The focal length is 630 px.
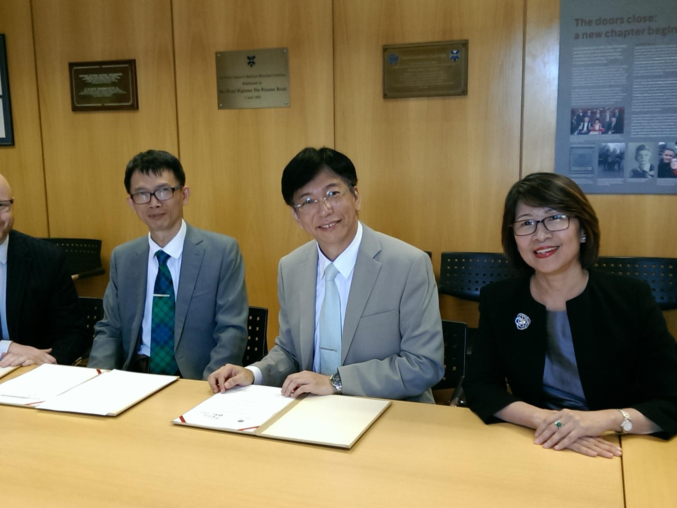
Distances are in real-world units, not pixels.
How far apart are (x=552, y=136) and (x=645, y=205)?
0.62 m

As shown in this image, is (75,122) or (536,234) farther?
(75,122)

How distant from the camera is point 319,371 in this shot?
7.07ft

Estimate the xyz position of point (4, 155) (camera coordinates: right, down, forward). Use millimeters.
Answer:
(-2486, -732, 4550)

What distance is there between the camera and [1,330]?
251cm

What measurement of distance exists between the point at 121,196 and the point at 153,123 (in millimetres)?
577

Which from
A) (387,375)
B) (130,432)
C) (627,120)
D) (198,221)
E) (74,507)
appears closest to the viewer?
(74,507)

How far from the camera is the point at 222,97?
4090 mm

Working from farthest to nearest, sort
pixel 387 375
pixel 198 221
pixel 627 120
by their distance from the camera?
pixel 198 221 > pixel 627 120 > pixel 387 375

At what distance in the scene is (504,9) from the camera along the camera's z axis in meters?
3.58

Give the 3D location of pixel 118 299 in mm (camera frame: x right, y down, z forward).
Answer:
(-914, 188, 2565)

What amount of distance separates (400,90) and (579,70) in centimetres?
98

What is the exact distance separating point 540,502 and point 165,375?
1414 millimetres

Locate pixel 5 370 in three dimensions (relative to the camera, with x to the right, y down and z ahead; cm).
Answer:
(-116, 41, 214)

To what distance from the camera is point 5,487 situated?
135 centimetres

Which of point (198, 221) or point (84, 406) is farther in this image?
point (198, 221)

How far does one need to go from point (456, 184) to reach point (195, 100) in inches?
70.7

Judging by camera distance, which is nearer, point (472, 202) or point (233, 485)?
point (233, 485)

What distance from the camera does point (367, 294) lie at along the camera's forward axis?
203 centimetres

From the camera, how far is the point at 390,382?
1.91 m

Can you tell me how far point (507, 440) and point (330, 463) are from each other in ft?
1.46

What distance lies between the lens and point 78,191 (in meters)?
4.45

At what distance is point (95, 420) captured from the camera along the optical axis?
1700mm
